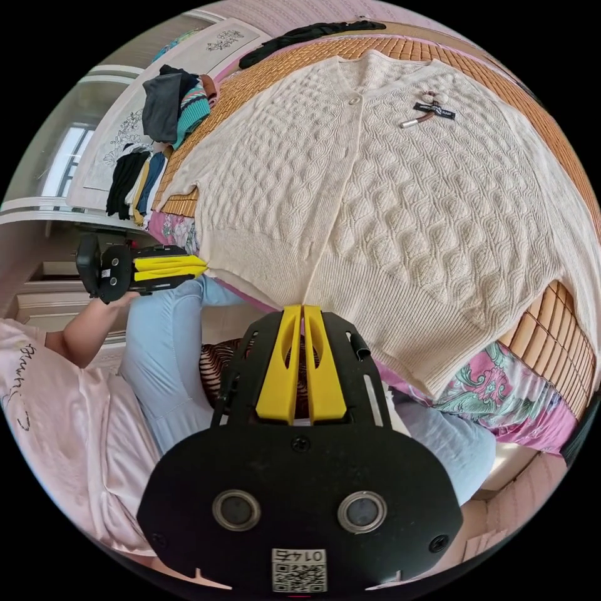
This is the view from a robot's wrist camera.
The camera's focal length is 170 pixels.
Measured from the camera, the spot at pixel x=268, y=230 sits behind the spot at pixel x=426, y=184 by 8.2 cm.
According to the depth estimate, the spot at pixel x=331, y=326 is 9.7 cm from the camera.
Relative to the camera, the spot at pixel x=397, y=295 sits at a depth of 13.3 cm.
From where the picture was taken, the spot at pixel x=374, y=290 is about 14.3 cm away.
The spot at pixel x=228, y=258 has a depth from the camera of 23.1 cm.
